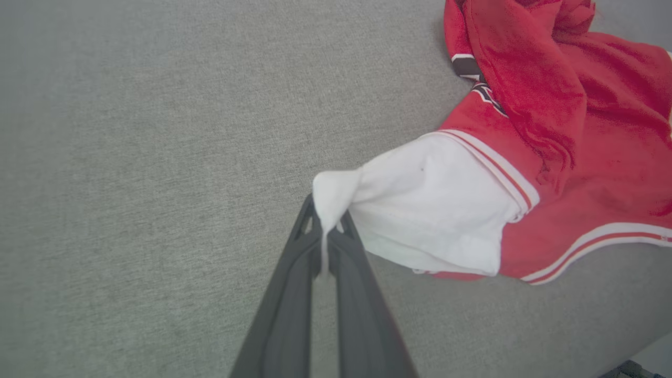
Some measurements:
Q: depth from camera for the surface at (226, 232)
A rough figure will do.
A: Roughly 160 mm
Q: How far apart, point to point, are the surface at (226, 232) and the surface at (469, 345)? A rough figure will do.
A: Roughly 169 mm
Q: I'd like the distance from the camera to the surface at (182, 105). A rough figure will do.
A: Roughly 190 mm
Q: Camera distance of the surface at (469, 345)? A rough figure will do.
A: Roughly 158 mm
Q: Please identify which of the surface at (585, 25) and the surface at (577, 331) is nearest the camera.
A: The surface at (577, 331)
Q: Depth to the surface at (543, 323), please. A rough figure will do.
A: Roughly 166 mm
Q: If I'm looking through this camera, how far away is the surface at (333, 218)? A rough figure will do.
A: Roughly 86 mm
